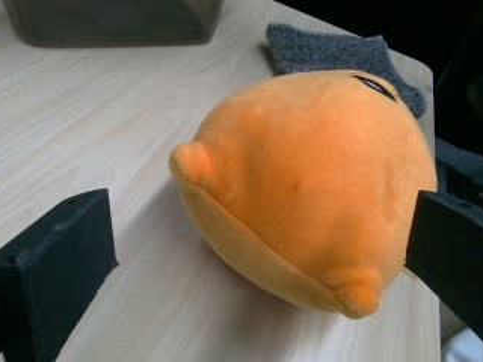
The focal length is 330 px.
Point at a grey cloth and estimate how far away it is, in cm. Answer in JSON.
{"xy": [332, 49], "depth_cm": 37.8}
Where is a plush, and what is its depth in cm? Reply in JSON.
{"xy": [304, 181], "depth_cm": 13.1}
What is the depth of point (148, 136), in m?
0.257
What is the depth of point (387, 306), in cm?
20.6
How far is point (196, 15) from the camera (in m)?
0.344
